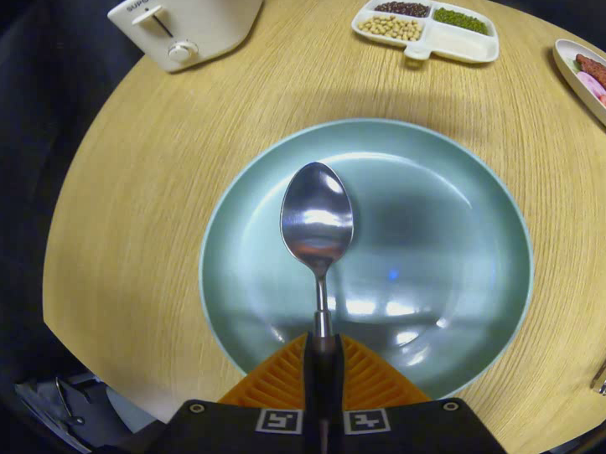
The z-distance from the camera to the point at (448, 87) is 19.8 cm.
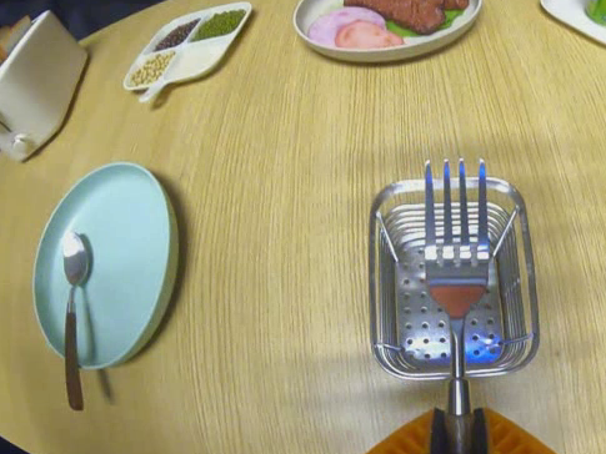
The z-distance from the camera to the plate at (133, 246) is 37.9 cm.
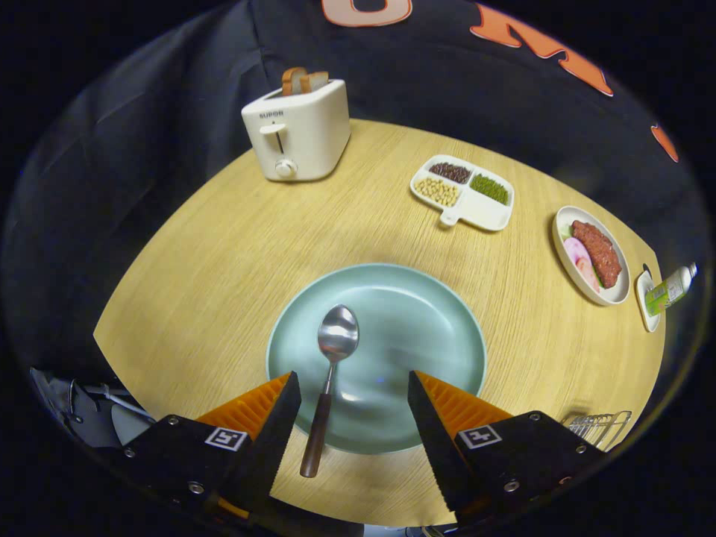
The z-distance from the camera to the point at (442, 269) is 29.6 cm.
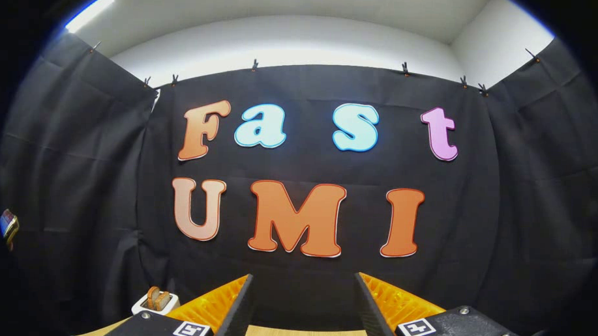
The z-distance from the camera to the point at (152, 277) is 80.0 cm.
